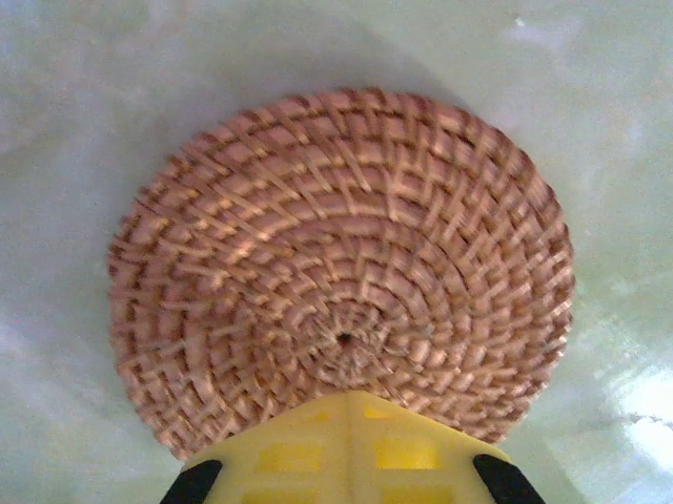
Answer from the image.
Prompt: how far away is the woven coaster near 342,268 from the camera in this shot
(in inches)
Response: Maybe 3.5 in.

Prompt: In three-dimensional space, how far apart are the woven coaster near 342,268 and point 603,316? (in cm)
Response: Looks like 7.2 cm.

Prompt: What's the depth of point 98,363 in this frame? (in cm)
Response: I'd say 9.4 cm.

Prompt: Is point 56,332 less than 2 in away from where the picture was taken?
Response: Nope.

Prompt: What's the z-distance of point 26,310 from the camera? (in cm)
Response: Its depth is about 8.8 cm.

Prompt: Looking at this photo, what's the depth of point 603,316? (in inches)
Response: 4.2 in from the camera.

